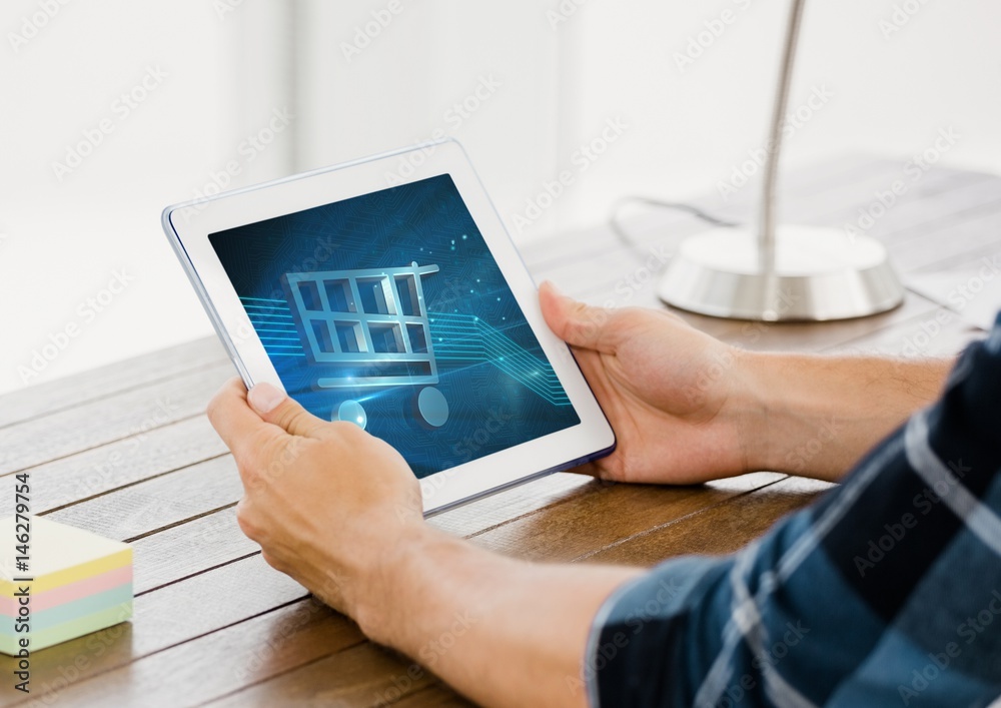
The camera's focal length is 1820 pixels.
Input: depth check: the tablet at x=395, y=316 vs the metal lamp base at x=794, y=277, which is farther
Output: metal lamp base
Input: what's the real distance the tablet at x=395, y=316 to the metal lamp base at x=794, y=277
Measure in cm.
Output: 43.1
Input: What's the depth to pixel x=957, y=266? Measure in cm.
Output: 143.9
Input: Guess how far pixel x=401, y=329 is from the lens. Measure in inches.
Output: 39.7
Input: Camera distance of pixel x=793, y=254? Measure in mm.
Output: 1384
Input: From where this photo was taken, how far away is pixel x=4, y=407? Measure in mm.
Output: 1141
